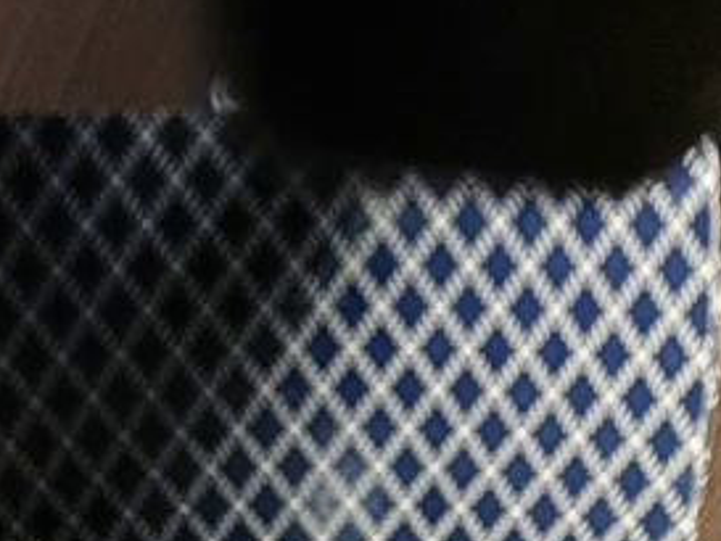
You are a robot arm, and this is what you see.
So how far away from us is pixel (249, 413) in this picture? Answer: approx. 6.0cm
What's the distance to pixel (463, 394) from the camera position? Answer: approx. 6.1cm
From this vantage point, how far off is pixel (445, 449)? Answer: approx. 6.1cm
